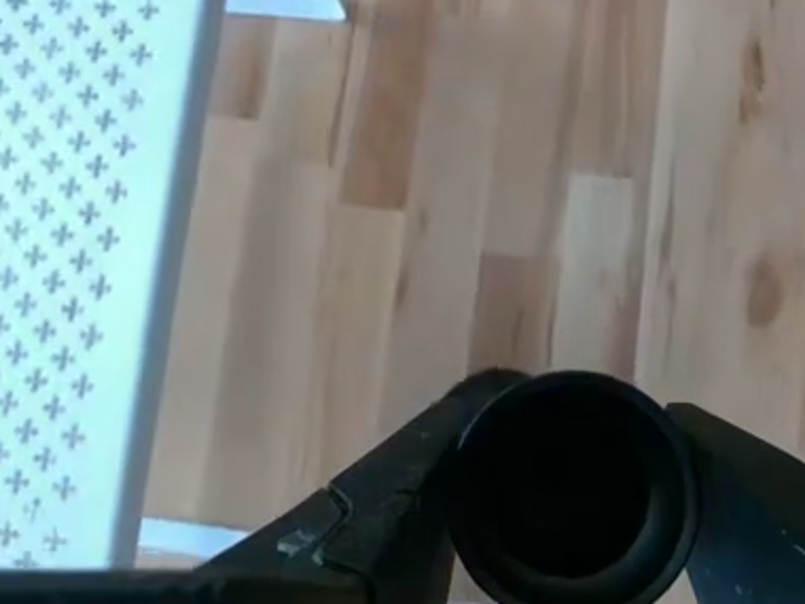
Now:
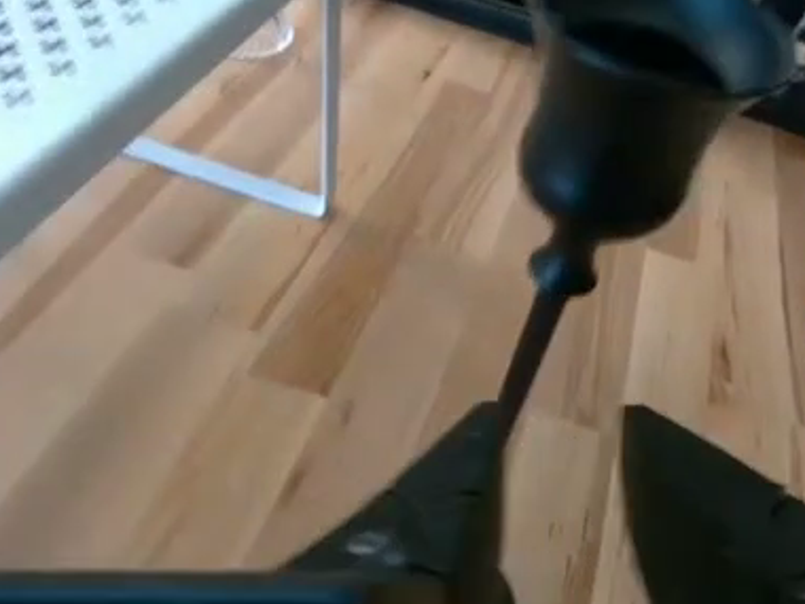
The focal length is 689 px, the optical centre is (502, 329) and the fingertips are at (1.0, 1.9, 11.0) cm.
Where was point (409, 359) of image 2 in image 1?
[461, 152]
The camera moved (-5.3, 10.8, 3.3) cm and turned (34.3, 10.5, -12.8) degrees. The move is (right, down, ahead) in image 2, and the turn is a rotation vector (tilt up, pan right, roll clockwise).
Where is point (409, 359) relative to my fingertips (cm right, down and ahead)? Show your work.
Match in image 1: (461, 152)
Lens distortion: small
Without the rotation = (461, 152) rotated by (-34.3, -10.5, 12.8) degrees = (320, 556)
Parallax in y = 556 - 359 = 197 px
Pixels from centre = 556 - 329 = 227 px
Depth = (focal length * move down - pixels from centre * move ahead) / parallax = (689 * 10.8 - 227 * 3.3) / 197 = (7441.2 - 749.1) / 197 = 6692.1 / 197 = 34.0 cm
Right of the camera = (x - centre x) * depth / focal length = (409 - 502) * 34.0 / 689 = -4.6 cm
Down from the camera = (y - centre y) * depth / focal length = (359 - 329) * 34.0 / 689 = 1.5 cm
From the fingertips = (right, down, depth) - fingertips = (-4.6, 1.5, 34.0) - (1.0, 1.9, 11.0) = (-5.6, -0.4, 23.0) cm
Would the fingertips close on that exact spot? no
